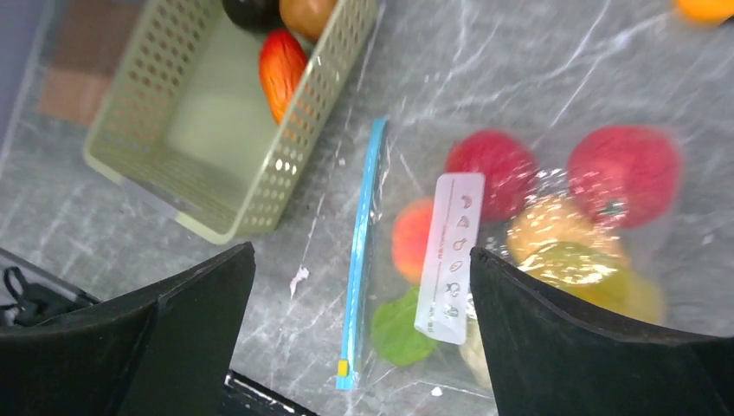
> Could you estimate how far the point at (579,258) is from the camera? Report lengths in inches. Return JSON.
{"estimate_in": 10.0}
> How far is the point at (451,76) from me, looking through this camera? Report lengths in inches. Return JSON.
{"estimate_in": 14.7}
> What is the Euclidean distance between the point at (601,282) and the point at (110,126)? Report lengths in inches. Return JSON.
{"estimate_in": 18.7}
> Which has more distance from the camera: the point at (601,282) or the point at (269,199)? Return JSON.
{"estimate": "point at (269,199)"}
